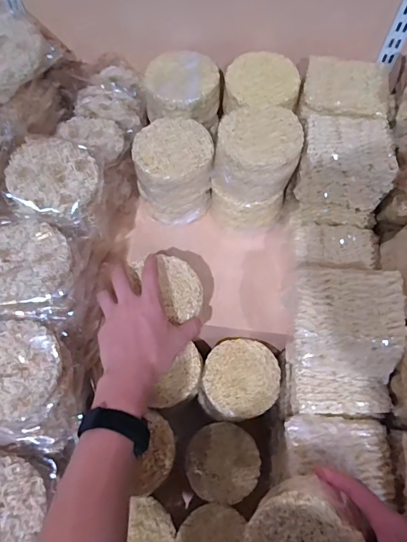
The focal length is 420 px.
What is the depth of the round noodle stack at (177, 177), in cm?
66.4
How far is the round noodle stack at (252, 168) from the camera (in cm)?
63.9
